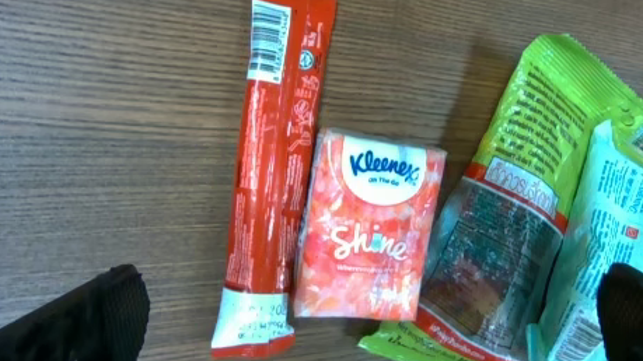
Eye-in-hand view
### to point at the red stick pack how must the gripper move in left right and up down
Move 0.033 m left and 0.032 m up to align with the red stick pack.

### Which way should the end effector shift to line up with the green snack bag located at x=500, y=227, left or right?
Right, judging by the image.

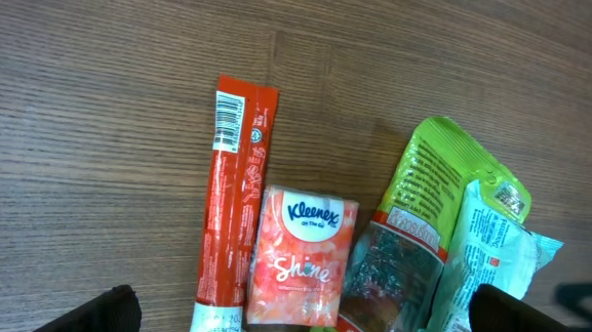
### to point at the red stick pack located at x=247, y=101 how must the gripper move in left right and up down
Move 0.033 m left and 0.032 m up to align with the red stick pack.

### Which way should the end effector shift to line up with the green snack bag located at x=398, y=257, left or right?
Right, judging by the image.

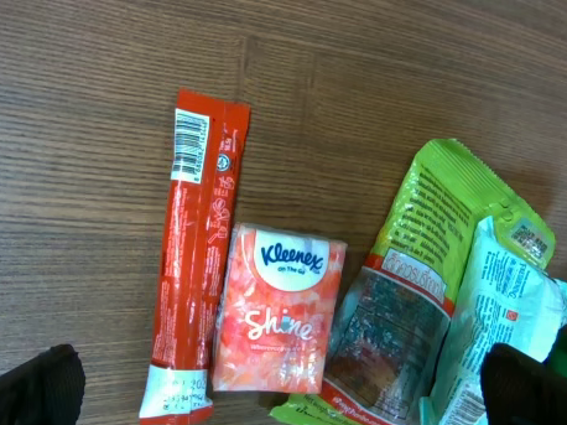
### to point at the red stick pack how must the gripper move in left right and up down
Move 0.034 m left and 0.029 m up to align with the red stick pack.

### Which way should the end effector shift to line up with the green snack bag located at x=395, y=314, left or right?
Right, judging by the image.

